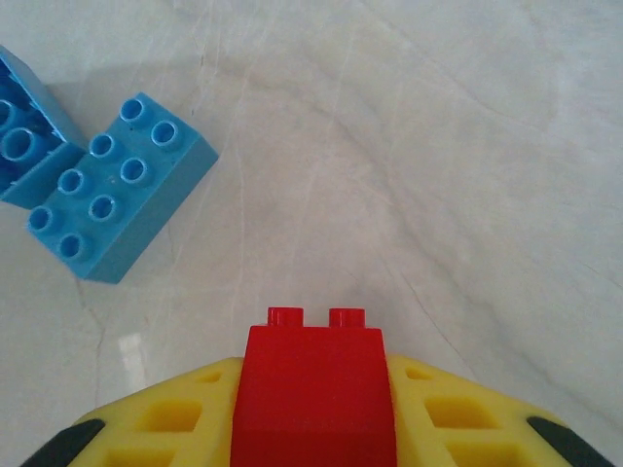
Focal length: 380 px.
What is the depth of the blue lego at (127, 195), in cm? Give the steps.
Real span ≈ 3.6 cm
Edges: (81, 158), (163, 225)
Apparent span = √((163 - 81)² + (225 - 158)²) = 106 px
Distance = focal length · real span / apparent span = 380 · 3.6 / 106 = 12.9 cm
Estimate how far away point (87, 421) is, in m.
0.063
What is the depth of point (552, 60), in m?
0.142
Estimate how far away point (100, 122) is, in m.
0.160
